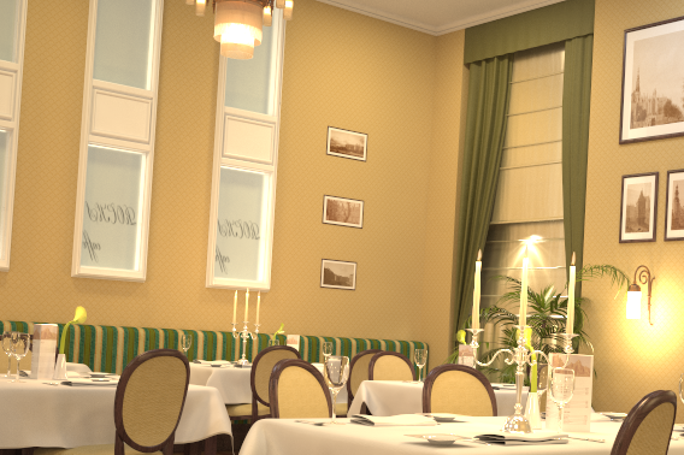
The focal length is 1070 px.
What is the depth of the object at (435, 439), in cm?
307.8
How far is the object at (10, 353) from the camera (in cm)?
545.2
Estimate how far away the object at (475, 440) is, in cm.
321.7
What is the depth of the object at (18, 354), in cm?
501.6
